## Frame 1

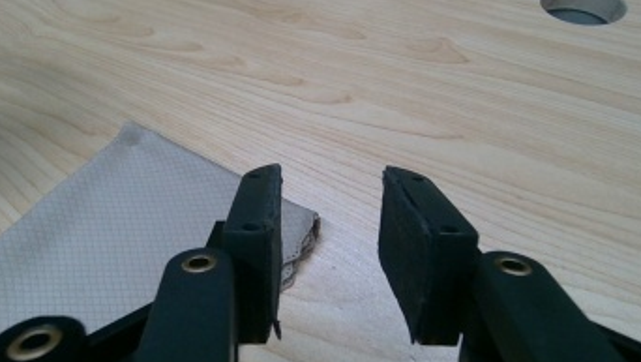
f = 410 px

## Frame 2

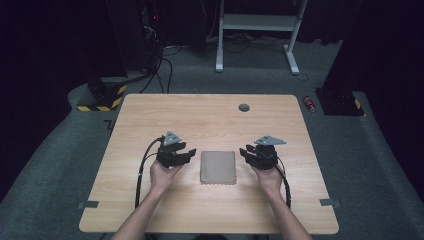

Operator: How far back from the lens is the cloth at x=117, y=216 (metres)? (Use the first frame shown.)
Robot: 0.195 m
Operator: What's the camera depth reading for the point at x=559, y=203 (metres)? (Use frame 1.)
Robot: 0.185 m
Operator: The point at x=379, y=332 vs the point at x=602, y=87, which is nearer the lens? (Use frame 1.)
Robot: the point at x=379, y=332
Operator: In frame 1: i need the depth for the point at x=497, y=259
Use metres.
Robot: 0.072 m
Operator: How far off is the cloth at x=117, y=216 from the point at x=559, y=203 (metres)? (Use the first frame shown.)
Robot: 0.207 m
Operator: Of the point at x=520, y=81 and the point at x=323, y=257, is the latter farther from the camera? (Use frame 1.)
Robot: no
